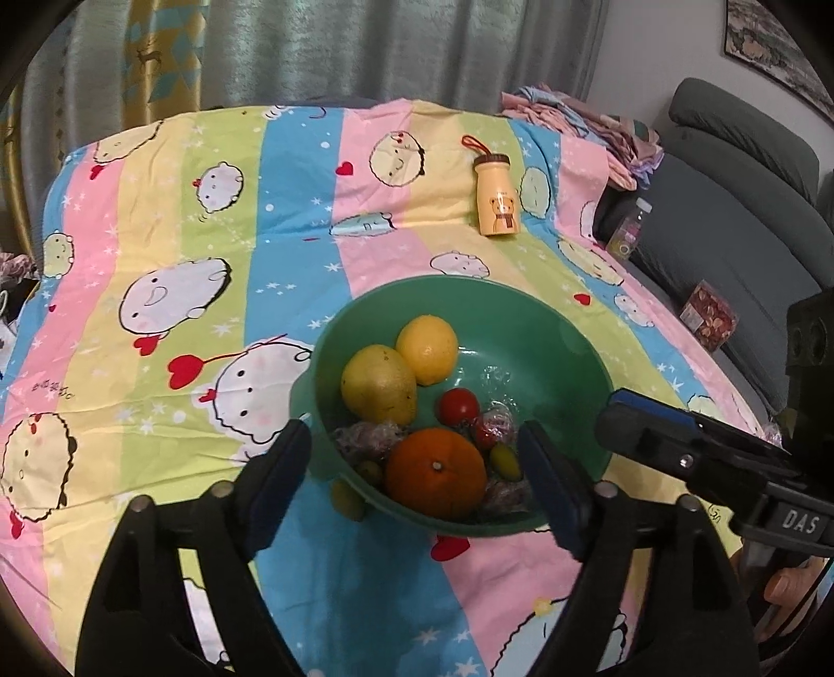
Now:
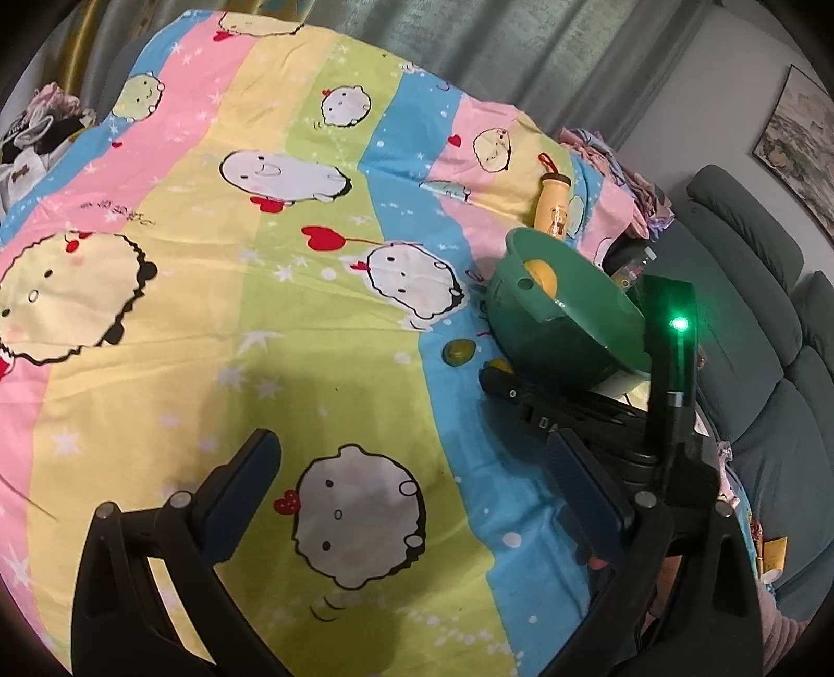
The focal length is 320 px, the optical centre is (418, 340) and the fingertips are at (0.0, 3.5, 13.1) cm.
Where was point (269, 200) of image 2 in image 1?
[149, 337]
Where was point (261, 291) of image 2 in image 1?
[133, 449]
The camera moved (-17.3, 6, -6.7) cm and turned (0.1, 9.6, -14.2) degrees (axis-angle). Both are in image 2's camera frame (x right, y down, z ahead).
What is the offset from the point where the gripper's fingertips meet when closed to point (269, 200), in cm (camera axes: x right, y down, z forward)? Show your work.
Match in image 1: (149, 337)
Lens distortion: too large to triangulate
Depth ≈ 26.9 cm
Right of the camera ≈ -14.6 cm
Down from the camera ≈ -13.8 cm
Offset = (right, down, depth) - fingertips = (-14.6, -13.8, 26.9) - (0.0, 3.5, 13.1) = (-14.6, -17.3, 13.8) cm
Is that point where the fingertips would close? no
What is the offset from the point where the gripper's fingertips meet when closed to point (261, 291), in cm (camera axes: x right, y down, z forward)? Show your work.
Match in image 1: (133, 449)
Lens distortion: too large to triangulate
Depth ≈ 19.5 cm
Right of the camera ≈ -10.5 cm
Down from the camera ≈ -3.3 cm
Offset = (right, down, depth) - fingertips = (-10.5, -3.3, 19.5) - (0.0, 3.5, 13.1) = (-10.5, -6.8, 6.4) cm
Is that point where the fingertips would close? no
